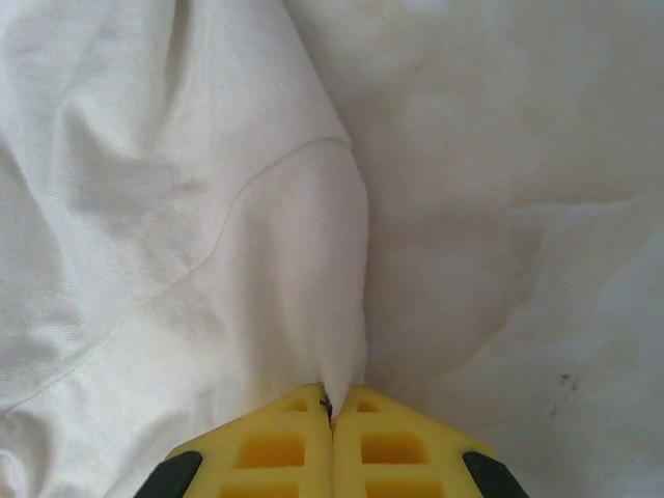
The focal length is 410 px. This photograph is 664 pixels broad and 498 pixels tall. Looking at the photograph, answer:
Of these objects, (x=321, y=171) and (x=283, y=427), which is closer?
(x=283, y=427)

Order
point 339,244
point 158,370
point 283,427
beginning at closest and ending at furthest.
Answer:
point 283,427 → point 339,244 → point 158,370

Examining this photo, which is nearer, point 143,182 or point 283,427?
point 283,427

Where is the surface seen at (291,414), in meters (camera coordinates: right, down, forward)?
(-0.008, 0.030, 0.076)

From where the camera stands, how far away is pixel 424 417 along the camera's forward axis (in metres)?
0.07

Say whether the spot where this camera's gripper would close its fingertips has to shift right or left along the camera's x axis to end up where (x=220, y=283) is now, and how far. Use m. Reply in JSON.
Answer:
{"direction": "left", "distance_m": 0.030}

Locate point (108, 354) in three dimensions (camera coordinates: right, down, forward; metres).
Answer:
(-0.068, 0.031, 0.123)

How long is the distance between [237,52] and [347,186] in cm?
4.6

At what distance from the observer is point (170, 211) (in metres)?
0.12

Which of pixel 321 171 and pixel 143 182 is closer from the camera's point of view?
pixel 321 171

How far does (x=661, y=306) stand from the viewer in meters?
0.08

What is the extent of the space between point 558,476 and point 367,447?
0.05m

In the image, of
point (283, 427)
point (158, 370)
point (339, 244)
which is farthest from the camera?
point (158, 370)

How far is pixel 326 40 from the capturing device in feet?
0.34

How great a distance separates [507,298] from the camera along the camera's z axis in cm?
9.0

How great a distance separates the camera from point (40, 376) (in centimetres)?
12.9

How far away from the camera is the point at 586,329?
0.08 m

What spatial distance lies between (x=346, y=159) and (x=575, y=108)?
5.1 centimetres

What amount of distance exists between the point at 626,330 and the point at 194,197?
108mm

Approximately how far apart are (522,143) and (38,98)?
0.14m

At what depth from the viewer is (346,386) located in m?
0.09

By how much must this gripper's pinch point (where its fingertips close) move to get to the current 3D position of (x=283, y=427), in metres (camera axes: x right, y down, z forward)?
(-0.009, -0.005, -0.022)

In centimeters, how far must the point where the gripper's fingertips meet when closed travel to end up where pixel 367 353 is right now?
1.5

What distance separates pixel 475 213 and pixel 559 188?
0.02 m

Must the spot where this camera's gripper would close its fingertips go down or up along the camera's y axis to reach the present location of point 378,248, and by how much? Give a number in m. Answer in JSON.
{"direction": "up", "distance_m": 0.037}

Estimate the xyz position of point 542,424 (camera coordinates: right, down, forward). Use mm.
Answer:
(45, 37, 87)

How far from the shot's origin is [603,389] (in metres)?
0.08
